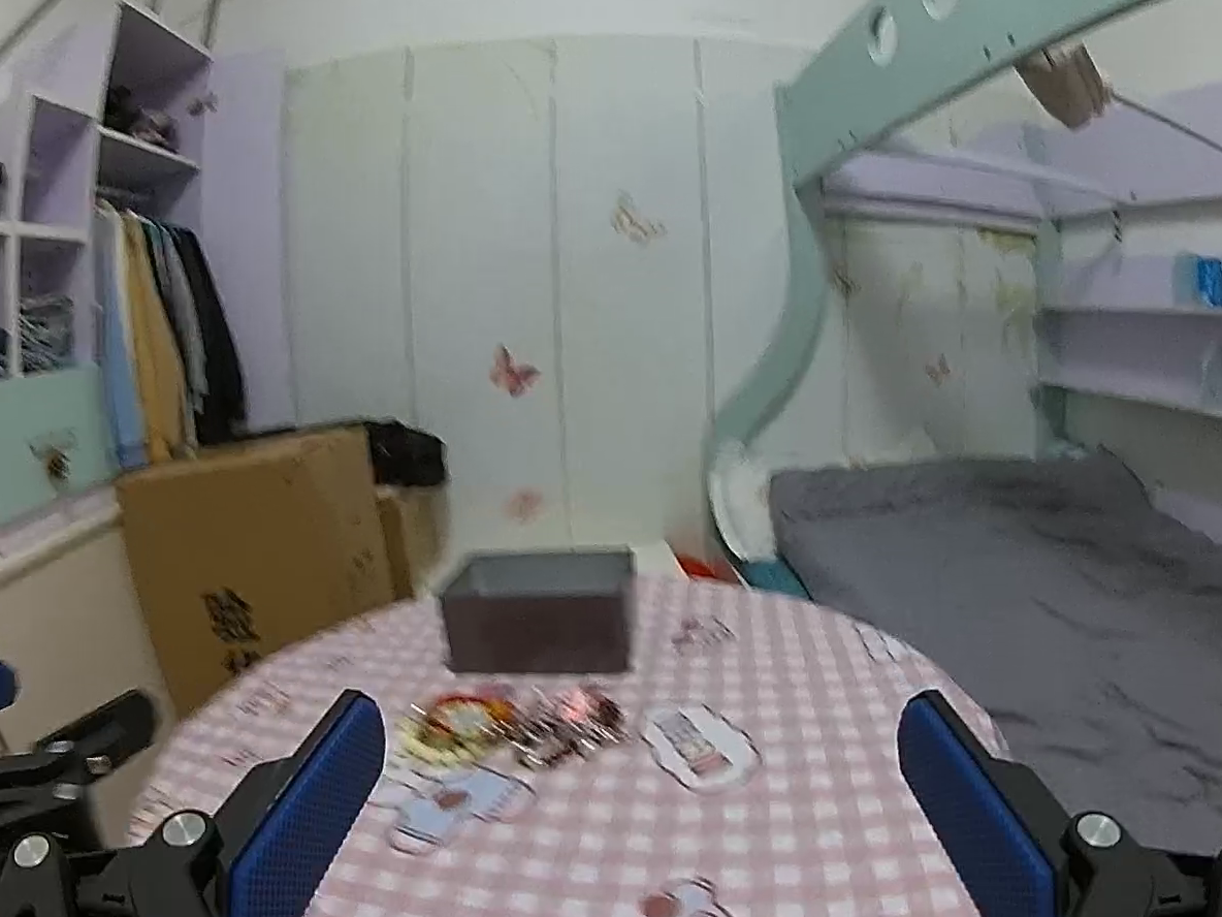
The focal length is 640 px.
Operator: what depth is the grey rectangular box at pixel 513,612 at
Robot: About 45.0 cm
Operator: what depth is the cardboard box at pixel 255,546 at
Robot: About 93.2 cm
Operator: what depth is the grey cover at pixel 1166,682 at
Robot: About 61.7 cm
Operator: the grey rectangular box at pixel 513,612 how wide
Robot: About 14.0 cm
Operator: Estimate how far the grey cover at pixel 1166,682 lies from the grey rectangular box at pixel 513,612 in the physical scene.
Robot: About 82.8 cm
